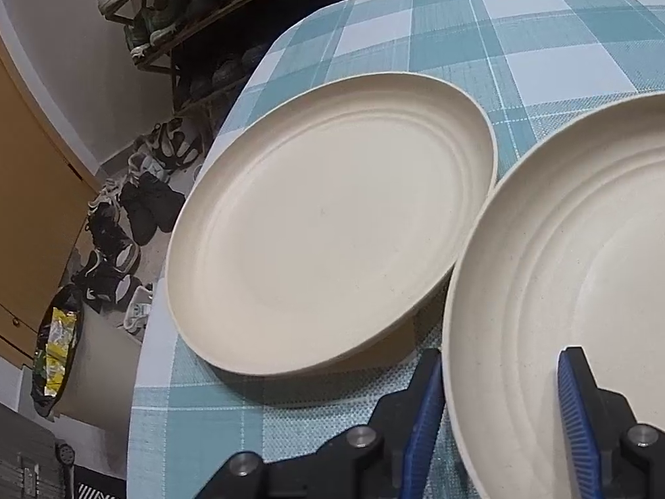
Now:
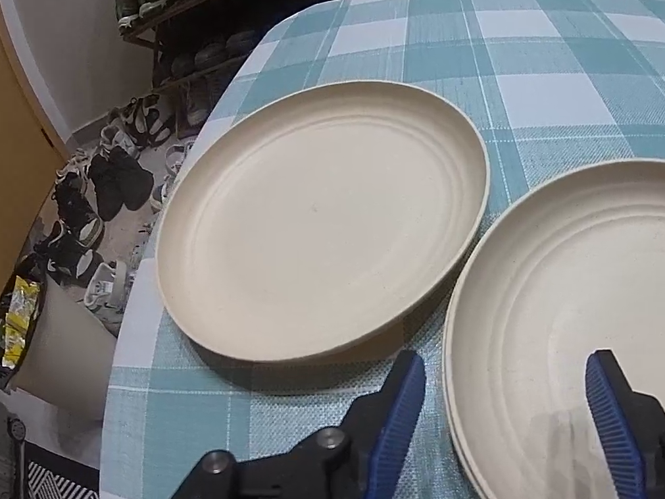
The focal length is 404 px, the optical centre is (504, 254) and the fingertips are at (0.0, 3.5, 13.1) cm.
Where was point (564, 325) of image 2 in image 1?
[587, 302]
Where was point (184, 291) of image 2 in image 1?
[195, 308]
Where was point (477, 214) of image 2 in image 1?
[485, 198]
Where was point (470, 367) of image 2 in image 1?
[477, 363]
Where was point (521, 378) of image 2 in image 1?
[539, 371]
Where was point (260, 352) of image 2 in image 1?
[270, 364]
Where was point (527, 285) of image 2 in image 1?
[542, 259]
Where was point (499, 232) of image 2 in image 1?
[501, 200]
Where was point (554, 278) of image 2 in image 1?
[572, 247]
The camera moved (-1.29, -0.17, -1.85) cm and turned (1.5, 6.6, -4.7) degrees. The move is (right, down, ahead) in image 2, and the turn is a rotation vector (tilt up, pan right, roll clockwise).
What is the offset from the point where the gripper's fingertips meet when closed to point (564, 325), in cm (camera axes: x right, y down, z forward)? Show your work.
Match in image 1: (587, 302)
Lens distortion: small
Corrected for the turn = (587, 302) rotated by (-1.5, -6.6, 4.7) degrees = (535, 317)
Parallax in x = 535 - 564 = -29 px
Pixels from centre = 535 - 504 = 31 px
Depth = (focal length * move right - pixels from centre * move ahead) / parallax = (404 * (-1.29) - 31 * (-1.85)) / (-29) = (-521.16 - (-57.35)) / (-29) = -463.81 / (-29) = 16.0 cm
Right of the camera = (x - centre x) * depth / focal length = (564 - 504) * 16.0 / 404 = 2.4 cm
Down from the camera = (y - centre y) * depth / focal length = (325 - 254) * 16.0 / 404 = 2.8 cm
From the fingertips = (right, down, depth) - fingertips = (2.4, 2.8, 16.0) - (0.0, 3.5, 13.1) = (2.4, -0.7, 2.9) cm
Would closing now pinch that exact spot? no
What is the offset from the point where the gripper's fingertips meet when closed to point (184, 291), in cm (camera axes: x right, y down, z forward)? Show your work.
Match in image 1: (195, 308)
Lens distortion: noticeable, but triangulation still works here
Corrected for the turn = (195, 308) rotated by (-1.5, -6.6, 4.7) degrees = (108, 295)
Parallax in x = 108 - 184 = -76 px
Pixels from centre = 108 - 504 = -396 px
Depth = (focal length * move right - pixels from centre * move ahead) / parallax = (404 * (-1.29) - (-396) * (-1.85)) / (-76) = (-521.16 - 732.6) / (-76) = -1253.76 / (-76) = 16.5 cm
Right of the camera: about -17.1 cm
Down from the camera: about 2.0 cm
From the fingertips = (right, down, depth) - fingertips = (-17.1, 2.0, 16.5) - (0.0, 3.5, 13.1) = (-17.1, -1.5, 3.4) cm
Would closing now pinch that exact spot? no
